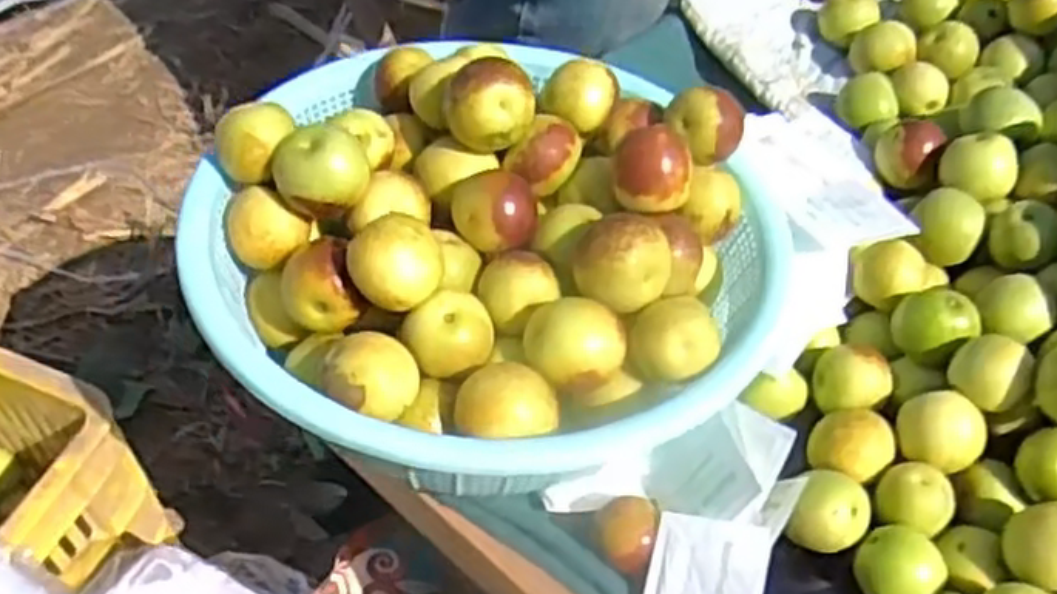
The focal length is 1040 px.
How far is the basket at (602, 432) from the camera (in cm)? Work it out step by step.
Edges: (174, 263), (792, 263)
True size ≈ 27.7 cm
Size in pixels = 792 − 174 = 618 px
Distance = focal length × true size ÷ size in pixels = 1040 × 27.7 ÷ 618 = 46.6 cm
